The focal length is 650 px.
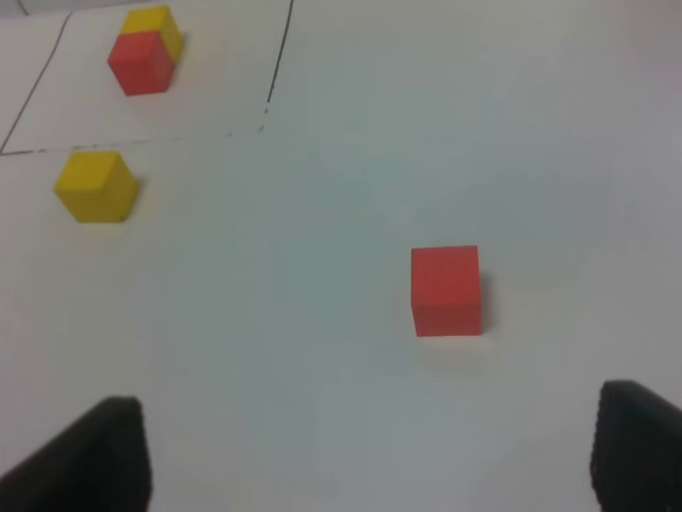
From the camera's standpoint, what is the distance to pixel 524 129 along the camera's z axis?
0.488 metres

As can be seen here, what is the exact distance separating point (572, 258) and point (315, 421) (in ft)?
0.621

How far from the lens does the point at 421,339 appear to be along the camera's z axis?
39.4 cm

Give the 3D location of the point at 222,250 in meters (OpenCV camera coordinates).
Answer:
(-0.087, -0.005, 0.466)

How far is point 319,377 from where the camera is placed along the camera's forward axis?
1.280ft

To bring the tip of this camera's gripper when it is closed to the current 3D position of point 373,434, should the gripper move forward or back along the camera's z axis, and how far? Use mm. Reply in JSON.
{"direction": "forward", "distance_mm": 243}

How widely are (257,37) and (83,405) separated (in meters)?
0.377

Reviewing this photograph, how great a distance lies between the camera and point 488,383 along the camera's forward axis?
37.0 cm

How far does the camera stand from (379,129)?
1.687 feet

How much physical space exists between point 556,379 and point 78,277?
1.092 ft

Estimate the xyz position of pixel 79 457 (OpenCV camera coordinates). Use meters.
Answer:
(-0.038, 0.029, 0.094)

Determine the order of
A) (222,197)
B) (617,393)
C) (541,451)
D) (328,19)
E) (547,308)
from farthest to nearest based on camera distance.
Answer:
1. (328,19)
2. (222,197)
3. (547,308)
4. (541,451)
5. (617,393)

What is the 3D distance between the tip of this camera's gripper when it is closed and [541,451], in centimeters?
25.4

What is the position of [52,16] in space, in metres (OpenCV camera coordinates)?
(-0.317, -0.262, 0.714)

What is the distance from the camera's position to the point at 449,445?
352 millimetres

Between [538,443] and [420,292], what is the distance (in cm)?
10.2

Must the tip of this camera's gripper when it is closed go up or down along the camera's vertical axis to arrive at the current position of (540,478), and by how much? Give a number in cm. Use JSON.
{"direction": "down", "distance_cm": 8.3}

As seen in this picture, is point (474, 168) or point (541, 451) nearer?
point (541, 451)

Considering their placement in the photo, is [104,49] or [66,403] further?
[104,49]

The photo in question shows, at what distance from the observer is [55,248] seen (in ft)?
1.625

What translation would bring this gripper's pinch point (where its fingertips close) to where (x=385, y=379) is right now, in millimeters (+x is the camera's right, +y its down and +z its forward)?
(22, 42, 262)

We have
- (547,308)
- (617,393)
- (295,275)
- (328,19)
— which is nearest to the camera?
(617,393)

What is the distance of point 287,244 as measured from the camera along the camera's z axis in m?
0.458

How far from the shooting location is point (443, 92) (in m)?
0.529

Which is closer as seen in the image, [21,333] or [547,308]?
[547,308]

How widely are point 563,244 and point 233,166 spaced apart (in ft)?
0.842

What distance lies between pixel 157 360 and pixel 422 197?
0.694ft
